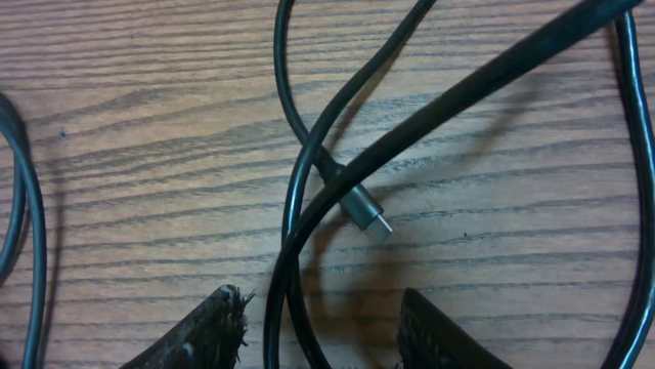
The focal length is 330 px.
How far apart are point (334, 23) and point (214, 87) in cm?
5.8

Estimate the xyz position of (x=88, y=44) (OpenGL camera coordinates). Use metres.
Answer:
(-0.111, 0.065, -0.155)

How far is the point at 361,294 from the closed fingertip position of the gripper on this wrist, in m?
0.028

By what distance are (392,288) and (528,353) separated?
0.157 feet

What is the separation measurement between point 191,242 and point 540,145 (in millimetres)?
136

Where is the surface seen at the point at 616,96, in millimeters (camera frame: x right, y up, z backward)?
(105, 31, -118)

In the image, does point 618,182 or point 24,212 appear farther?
point 24,212

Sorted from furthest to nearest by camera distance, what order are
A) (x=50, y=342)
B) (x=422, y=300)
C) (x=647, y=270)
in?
(x=50, y=342)
(x=647, y=270)
(x=422, y=300)

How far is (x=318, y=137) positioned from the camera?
0.120 metres

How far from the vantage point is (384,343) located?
0.377 feet

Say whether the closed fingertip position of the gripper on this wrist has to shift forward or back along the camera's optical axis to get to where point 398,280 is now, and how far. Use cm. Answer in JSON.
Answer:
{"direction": "forward", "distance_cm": 2.3}

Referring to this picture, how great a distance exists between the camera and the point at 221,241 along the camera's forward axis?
0.129m

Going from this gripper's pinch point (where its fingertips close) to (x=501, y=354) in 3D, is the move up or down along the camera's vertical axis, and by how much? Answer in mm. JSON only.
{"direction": "down", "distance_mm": 22}

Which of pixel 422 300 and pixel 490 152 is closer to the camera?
pixel 422 300

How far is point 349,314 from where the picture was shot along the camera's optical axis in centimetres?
11.8

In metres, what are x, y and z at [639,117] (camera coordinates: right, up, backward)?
(0.108, 0.022, -0.113)

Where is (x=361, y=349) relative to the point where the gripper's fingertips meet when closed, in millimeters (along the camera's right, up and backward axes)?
(13, -23, -21)

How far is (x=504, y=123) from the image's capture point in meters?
0.122

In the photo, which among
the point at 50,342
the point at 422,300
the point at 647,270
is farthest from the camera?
the point at 50,342

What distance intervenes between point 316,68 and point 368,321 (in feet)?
0.327

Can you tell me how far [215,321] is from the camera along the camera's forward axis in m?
0.071

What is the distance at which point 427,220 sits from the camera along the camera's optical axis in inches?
4.72

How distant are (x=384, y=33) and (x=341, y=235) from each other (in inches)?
3.27

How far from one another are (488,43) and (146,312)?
0.169m

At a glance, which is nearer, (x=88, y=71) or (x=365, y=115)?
(x=365, y=115)

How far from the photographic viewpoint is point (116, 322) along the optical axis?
130 millimetres

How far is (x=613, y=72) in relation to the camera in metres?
0.119
